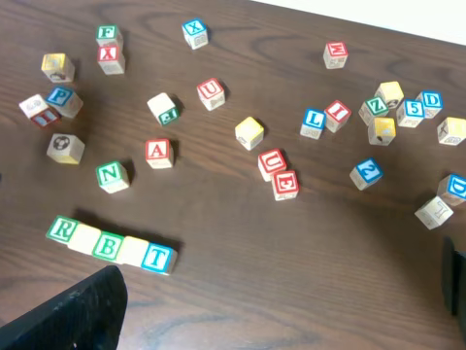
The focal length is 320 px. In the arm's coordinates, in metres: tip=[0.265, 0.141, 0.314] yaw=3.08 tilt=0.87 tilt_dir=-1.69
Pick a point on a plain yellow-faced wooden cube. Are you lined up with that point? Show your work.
Plain yellow-faced wooden cube: at (134, 248)
Where the gripper would land if it went straight down: (260, 314)
Error right in the image ~ -0.154 m
Error up in the image ~ 0.070 m
Image right, in the arm's axes = (cos(yaw), sin(yaw)) = (cos(3.08), sin(3.08)) = (-0.998, 0.062)
Image up, in the arm's axes = (-sin(yaw), cos(yaw)) = (-0.062, -0.998)
Move = error right * image right + error up * image up = -0.154 * (-0.998, 0.062) + 0.070 * (-0.062, -0.998) = (0.149, -0.079) m
New position = tip + move = (0.265, 0.141) + (0.149, -0.079) = (0.414, 0.062) m
Length of the move = sqrt(0.149**2 + (-0.079)**2) = 0.169 m
Lined up (within 0.02 m)? 0.169 >= 0.02, so no
